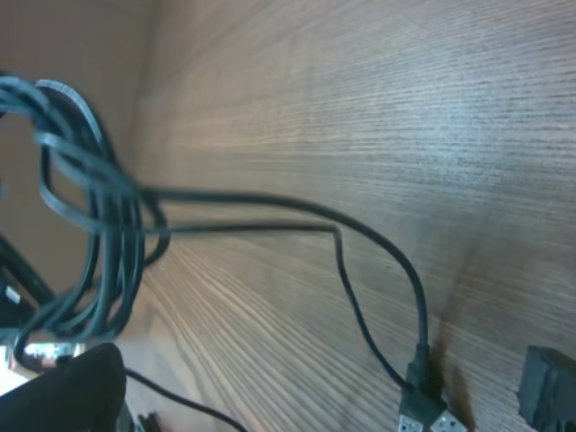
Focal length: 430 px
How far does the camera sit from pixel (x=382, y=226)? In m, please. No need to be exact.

That's 0.24 m.

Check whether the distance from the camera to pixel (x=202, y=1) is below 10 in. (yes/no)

No

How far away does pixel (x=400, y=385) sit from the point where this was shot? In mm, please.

Looks like 217 mm.

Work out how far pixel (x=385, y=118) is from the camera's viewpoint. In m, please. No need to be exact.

Around 0.25 m.

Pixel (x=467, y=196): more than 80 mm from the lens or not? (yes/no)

Yes

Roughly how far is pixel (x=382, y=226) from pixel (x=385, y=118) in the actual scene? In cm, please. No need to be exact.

It's about 7 cm.

